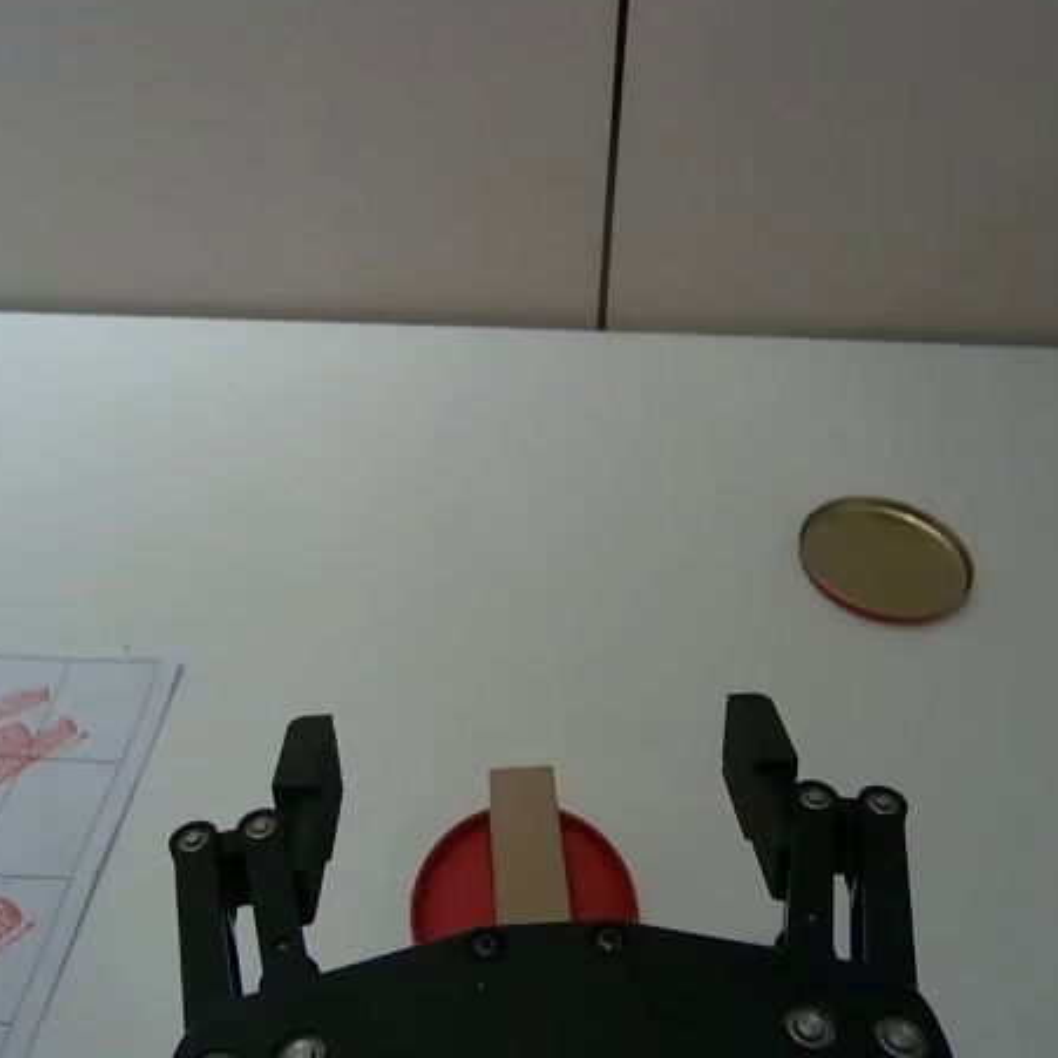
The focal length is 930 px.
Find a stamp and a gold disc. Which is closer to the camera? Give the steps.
Stamp: at (524, 836), depth ≈ 23.7 cm
Gold disc: at (885, 559), depth ≈ 34.7 cm
Depths: 23.7 < 34.7
Closer: stamp
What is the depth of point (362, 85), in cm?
39.3
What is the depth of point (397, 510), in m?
0.37
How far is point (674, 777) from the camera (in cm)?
29.2
